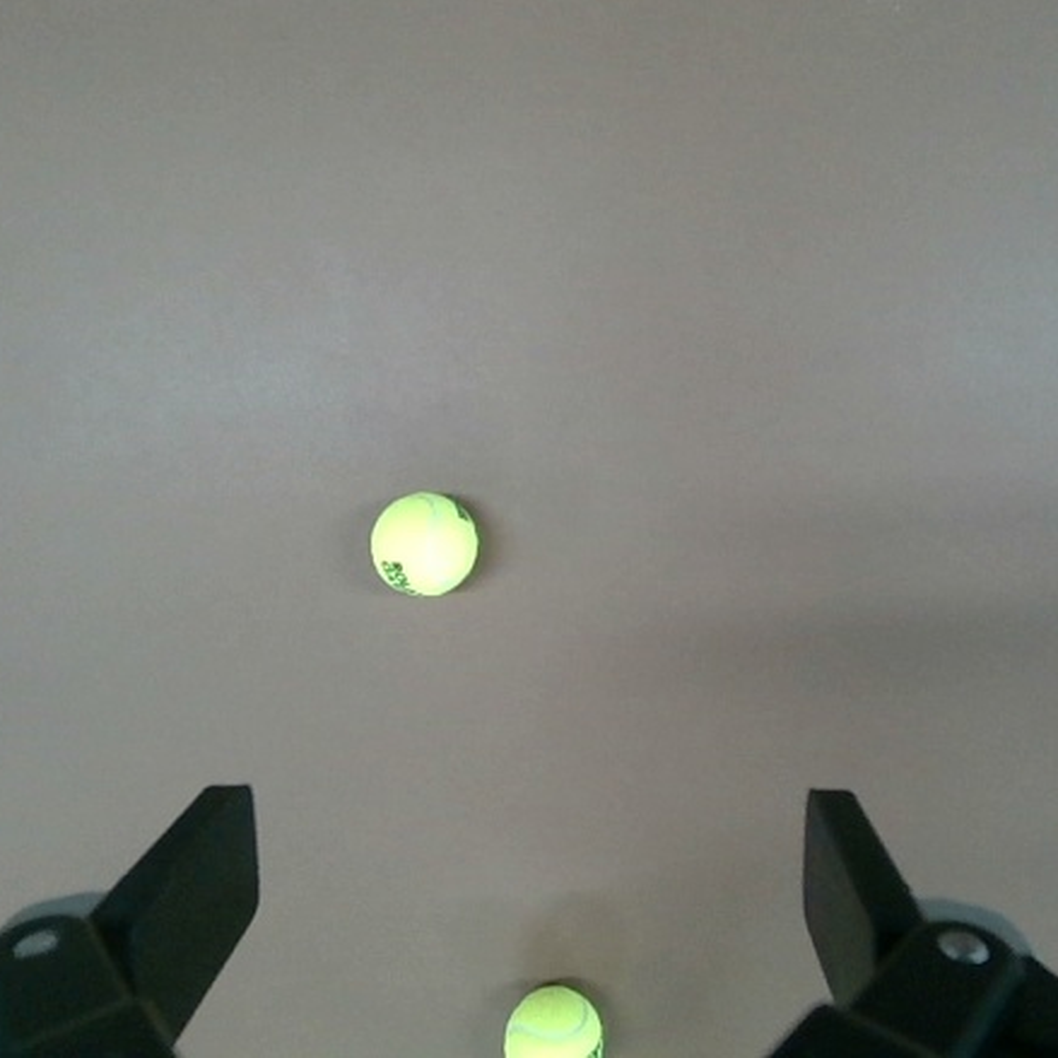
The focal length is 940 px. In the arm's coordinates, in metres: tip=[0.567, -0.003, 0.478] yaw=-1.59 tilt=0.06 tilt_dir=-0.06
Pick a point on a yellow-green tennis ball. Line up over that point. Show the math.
Yellow-green tennis ball: at (422, 538)
Spot straight below the gripper: (573, 561)
Error right in the image ≈ -0.094 m
Error up in the image ≈ 0.022 m
Image right, in the arm's axes = (cos(yaw), sin(yaw)) = (cos(-1.59), sin(-1.59)) = (-0.019, -1.000)
Image up, in the arm's axes = (-sin(yaw), cos(yaw)) = (1.000, -0.019)
Move = error right * image right + error up * image up = -0.094 * (-0.019, -1.000) + 0.022 * (1.000, -0.019) = (0.024, 0.094) m
New position = tip + move = (0.567, -0.003) + (0.024, 0.094) = (0.591, 0.091) m
Distance to move = sqrt(0.024^2 + 0.094^2) = 0.097 m
Already lined up (within 0.02 m)? 0.097 >= 0.02, so no
